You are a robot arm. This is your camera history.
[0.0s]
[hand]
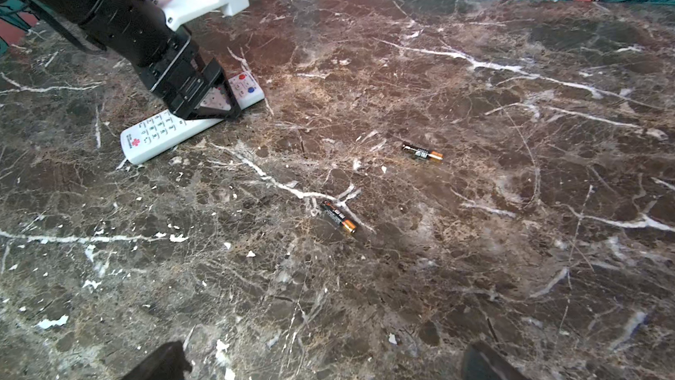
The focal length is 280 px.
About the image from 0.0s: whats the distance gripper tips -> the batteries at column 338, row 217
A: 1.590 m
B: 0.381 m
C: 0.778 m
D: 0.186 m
D
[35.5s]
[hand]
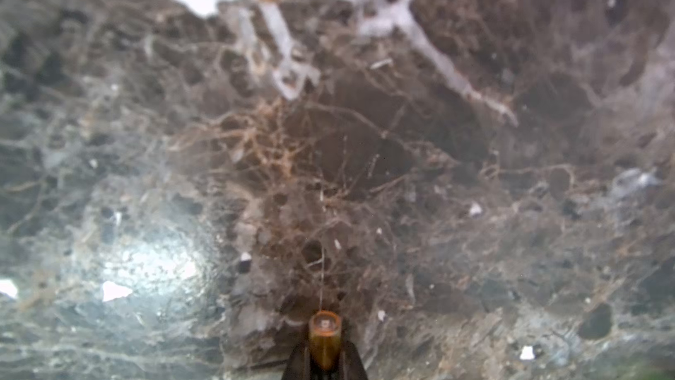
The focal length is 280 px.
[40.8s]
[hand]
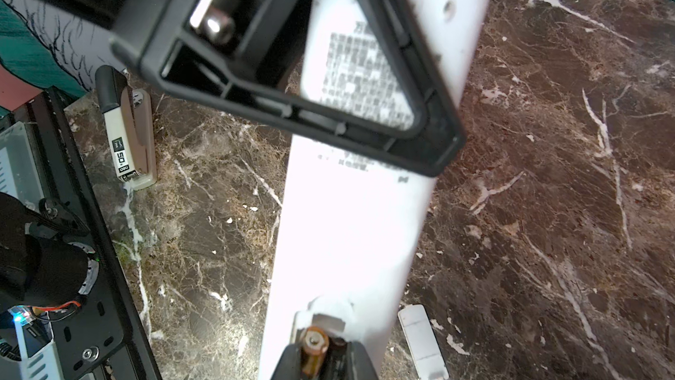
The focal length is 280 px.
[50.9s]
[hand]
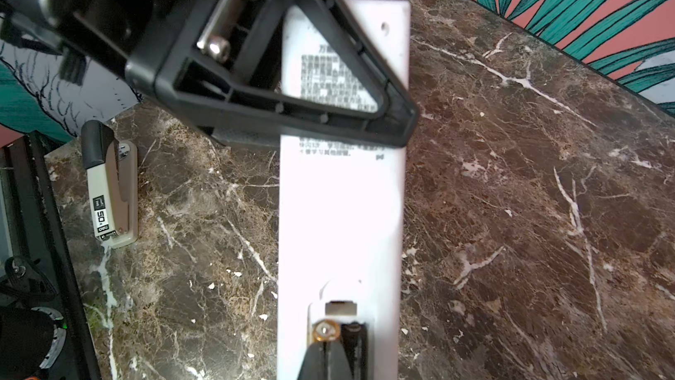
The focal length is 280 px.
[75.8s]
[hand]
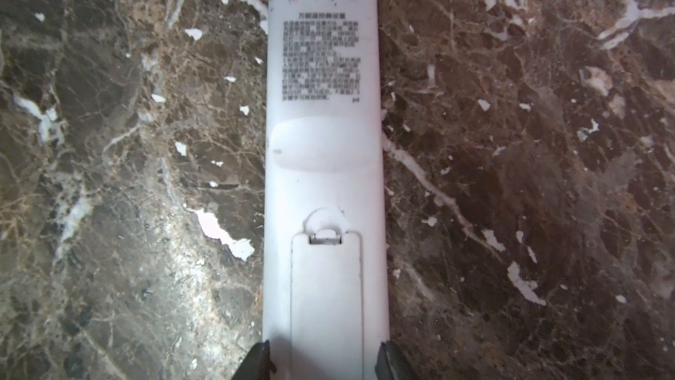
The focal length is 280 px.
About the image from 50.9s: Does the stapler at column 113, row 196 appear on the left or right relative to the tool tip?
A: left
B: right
A
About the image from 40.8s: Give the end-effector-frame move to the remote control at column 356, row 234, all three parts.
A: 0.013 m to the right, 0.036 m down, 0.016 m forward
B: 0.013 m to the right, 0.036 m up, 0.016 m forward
B
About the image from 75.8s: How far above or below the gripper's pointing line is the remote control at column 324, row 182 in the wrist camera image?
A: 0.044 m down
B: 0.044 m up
B
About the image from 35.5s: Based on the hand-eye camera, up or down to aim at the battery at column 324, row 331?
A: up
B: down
A
